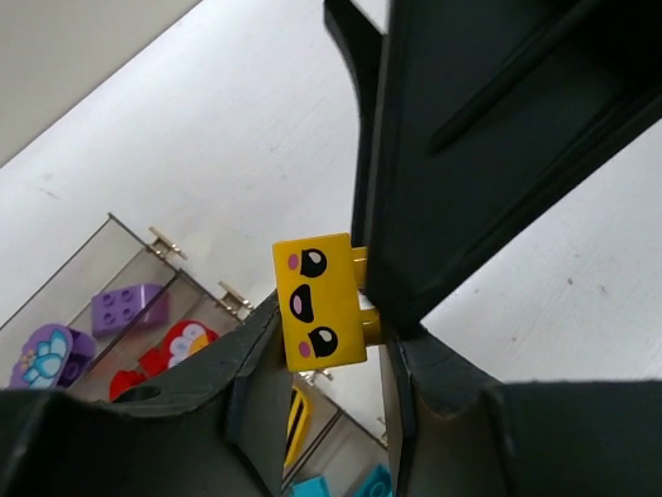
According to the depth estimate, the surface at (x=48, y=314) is 0.44 meters from the camera.
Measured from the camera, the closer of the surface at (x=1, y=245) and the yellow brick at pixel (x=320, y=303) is the yellow brick at pixel (x=320, y=303).
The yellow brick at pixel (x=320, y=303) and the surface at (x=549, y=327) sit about 0.33 meters from each other.
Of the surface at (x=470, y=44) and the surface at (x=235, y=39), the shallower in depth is the surface at (x=470, y=44).
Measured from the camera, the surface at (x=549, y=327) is 0.39 meters away.
